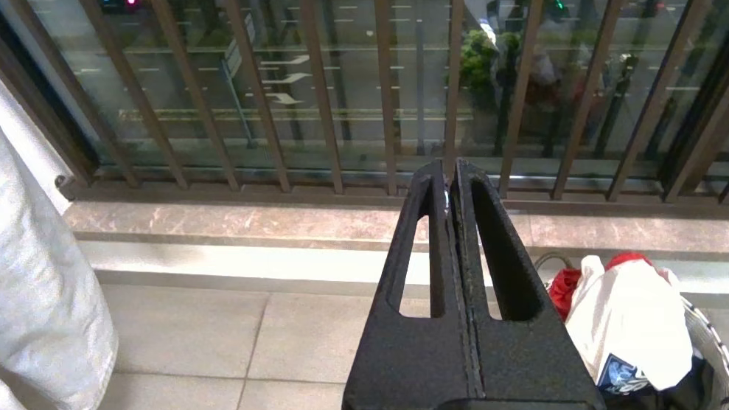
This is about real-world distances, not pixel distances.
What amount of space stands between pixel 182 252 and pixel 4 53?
0.571 meters

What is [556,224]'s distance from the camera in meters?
1.106

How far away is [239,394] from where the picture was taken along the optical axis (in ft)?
3.984

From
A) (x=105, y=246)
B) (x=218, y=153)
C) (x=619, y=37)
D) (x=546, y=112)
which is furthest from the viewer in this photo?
(x=105, y=246)

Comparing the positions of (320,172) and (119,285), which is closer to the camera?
(320,172)

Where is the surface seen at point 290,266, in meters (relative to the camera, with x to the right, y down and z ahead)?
(-0.198, 0.164, 1.303)

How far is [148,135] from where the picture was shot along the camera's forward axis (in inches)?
44.12

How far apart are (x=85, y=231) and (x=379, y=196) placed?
0.729 m

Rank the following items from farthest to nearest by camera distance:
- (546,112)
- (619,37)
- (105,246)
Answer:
(105,246)
(546,112)
(619,37)

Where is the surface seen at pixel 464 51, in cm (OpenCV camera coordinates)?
(18.0, -28.0, 85.5)

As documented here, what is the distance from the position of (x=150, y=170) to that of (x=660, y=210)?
123.9 centimetres

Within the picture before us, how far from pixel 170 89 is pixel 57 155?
419 mm

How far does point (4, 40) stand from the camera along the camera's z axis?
960 millimetres

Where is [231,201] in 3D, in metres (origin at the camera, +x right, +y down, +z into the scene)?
(-0.327, -0.008, 1.214)

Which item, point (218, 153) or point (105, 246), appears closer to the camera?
point (218, 153)

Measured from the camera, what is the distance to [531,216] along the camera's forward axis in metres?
1.127

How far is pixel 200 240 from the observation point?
119.8 cm

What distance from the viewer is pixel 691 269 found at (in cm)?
113.4

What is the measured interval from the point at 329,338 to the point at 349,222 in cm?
33.5

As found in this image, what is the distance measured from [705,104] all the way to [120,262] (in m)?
1.467

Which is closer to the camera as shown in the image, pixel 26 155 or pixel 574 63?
pixel 574 63

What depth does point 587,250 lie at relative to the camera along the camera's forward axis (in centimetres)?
106.4

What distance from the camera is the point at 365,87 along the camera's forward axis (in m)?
0.943
